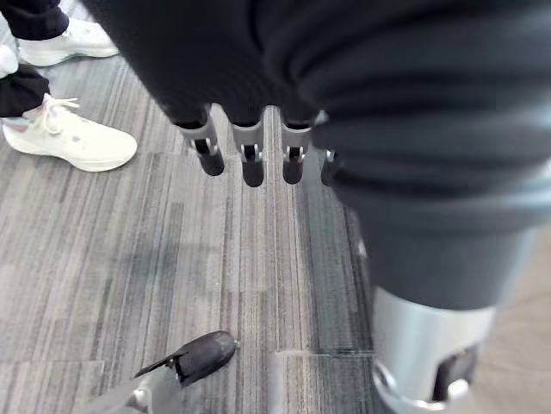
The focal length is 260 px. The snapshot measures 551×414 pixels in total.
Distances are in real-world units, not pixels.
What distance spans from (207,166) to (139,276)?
1.633 ft

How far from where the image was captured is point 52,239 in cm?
56.2

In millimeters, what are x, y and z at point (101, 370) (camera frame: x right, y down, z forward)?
(-347, 296, 495)

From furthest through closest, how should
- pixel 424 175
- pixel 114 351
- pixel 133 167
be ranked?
pixel 133 167, pixel 114 351, pixel 424 175

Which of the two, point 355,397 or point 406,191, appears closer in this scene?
point 406,191

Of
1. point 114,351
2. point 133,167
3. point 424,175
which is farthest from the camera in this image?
point 133,167

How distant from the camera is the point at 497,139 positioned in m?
0.041

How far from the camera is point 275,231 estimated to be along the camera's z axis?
645 mm

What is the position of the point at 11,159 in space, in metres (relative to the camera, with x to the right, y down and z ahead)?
(-0.637, -0.132, 0.603)

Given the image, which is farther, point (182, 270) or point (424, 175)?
point (182, 270)

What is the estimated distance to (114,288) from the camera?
0.547 metres

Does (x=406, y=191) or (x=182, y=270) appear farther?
(x=182, y=270)

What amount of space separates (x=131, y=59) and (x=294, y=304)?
0.577 m

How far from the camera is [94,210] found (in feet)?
1.963

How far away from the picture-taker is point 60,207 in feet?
1.922

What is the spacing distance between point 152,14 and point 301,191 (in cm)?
65.6

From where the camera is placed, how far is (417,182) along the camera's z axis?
46 millimetres

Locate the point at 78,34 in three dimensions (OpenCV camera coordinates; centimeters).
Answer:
(-58.2, -51.7, 73.3)

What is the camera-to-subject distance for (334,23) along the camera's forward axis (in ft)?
0.143

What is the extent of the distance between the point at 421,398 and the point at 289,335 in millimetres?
546

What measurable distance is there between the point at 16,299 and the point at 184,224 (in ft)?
1.141

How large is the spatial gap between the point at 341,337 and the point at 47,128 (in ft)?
2.655

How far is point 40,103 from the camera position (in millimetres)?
569
